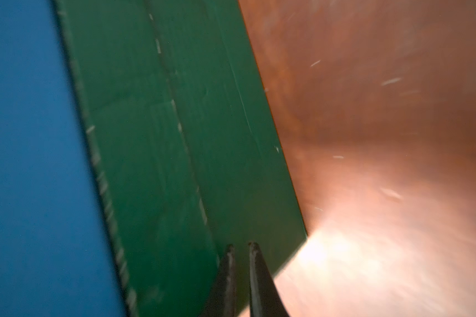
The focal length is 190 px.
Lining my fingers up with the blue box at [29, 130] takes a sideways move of 7.8 cm to the left.
